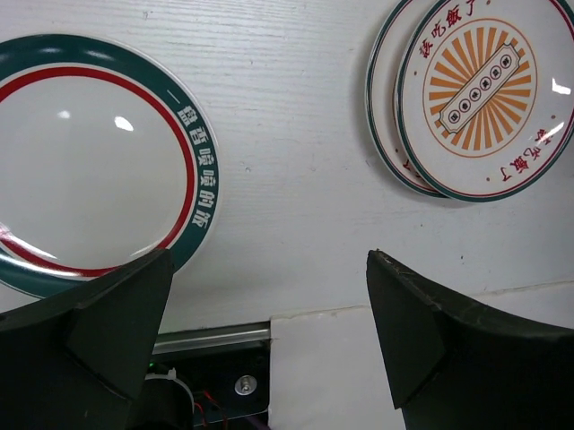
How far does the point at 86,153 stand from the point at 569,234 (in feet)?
1.571

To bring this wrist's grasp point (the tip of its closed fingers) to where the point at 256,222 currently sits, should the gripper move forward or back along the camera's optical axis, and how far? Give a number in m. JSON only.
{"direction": "forward", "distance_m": 0.136}

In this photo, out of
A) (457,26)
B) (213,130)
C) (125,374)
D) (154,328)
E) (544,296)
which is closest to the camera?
(125,374)

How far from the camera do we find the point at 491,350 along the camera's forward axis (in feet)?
0.199

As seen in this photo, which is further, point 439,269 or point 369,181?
point 439,269

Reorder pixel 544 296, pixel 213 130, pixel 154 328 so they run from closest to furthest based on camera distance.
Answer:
pixel 154 328, pixel 213 130, pixel 544 296

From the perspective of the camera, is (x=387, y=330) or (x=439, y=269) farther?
(x=439, y=269)

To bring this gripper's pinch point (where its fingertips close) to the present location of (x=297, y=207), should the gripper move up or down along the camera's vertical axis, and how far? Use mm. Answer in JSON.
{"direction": "up", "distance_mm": 26}

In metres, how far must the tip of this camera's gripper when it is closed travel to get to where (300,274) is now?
0.163

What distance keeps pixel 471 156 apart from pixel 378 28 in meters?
0.139

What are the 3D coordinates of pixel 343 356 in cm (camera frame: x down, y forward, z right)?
(13.3, 33.8, 6.0)

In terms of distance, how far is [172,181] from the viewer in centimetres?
25.4

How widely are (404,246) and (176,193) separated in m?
0.211

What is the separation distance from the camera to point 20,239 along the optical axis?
23.6cm

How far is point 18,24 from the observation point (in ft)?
0.700

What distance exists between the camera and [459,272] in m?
0.356

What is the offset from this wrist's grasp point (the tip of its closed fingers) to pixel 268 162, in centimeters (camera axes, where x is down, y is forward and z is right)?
(-6.0, 12.7, -0.4)

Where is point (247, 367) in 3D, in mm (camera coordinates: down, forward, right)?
(132, 310, -29)

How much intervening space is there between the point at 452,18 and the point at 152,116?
0.244 m

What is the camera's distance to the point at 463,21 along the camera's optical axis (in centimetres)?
28.2

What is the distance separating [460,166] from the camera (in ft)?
1.023

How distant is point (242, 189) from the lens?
10.85 inches

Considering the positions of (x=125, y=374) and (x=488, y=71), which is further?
(x=488, y=71)

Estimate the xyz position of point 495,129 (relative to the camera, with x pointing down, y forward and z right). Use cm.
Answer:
(-8.0, 31.2, 19.2)

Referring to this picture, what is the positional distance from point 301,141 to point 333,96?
0.143 feet

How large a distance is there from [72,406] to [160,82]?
203 mm

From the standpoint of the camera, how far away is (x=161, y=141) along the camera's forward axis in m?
0.246
